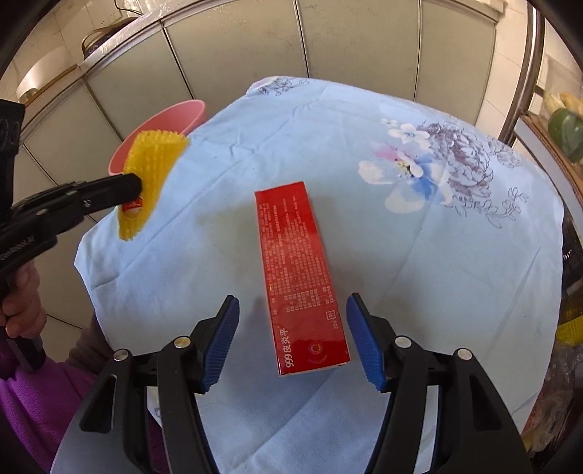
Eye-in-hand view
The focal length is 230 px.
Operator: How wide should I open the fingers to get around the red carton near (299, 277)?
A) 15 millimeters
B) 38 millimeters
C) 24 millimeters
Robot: B
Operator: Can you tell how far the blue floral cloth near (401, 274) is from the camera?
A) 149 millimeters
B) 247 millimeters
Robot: A
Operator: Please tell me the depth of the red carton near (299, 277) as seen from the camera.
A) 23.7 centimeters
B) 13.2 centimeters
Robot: B
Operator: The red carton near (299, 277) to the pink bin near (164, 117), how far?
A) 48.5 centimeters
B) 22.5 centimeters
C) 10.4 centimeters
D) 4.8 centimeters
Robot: A
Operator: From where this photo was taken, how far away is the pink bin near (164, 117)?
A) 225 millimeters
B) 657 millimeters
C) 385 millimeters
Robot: C
